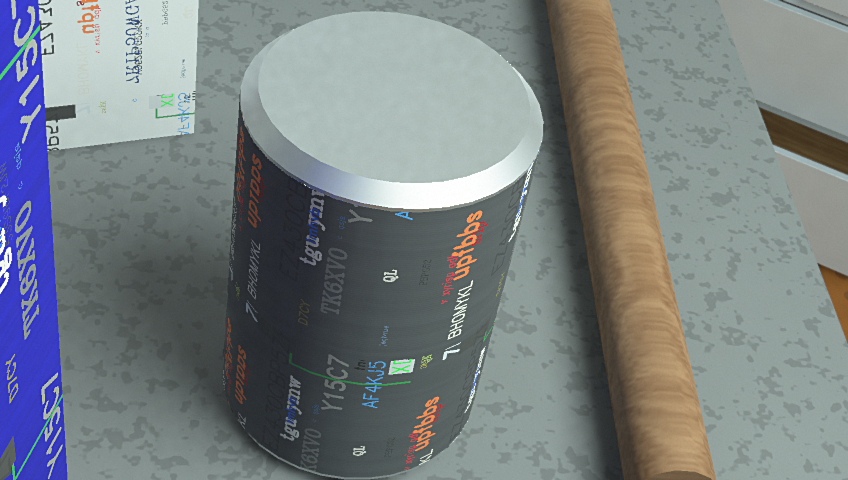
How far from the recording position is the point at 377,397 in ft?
1.162

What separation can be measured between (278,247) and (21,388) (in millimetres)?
93

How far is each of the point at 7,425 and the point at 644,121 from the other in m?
0.326

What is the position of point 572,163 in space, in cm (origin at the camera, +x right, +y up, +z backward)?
(5.2, 2.7, -48.1)

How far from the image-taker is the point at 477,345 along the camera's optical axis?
36.3 centimetres

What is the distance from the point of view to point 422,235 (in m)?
0.315

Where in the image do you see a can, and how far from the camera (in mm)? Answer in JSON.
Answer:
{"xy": [371, 237], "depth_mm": 314}

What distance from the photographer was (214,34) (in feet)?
1.708

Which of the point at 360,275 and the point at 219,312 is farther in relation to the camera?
the point at 219,312

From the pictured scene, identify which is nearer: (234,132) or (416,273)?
(416,273)

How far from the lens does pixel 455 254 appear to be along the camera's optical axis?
32.4 cm

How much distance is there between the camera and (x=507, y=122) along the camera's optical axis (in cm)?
32.9

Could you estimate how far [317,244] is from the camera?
0.320 metres

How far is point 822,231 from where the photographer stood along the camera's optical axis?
1.820m

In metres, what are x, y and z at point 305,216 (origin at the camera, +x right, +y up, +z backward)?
(-0.027, 0.005, -0.316)

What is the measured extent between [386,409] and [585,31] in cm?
20.9

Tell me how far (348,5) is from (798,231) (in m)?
0.195

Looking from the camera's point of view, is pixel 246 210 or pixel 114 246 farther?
pixel 114 246
